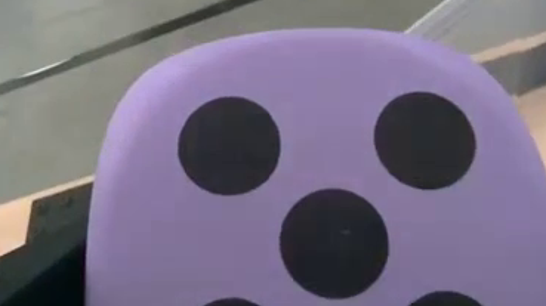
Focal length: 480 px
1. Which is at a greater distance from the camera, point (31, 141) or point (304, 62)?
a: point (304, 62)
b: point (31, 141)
b
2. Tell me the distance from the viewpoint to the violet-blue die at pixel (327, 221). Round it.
3in
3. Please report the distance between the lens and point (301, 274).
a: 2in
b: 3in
b
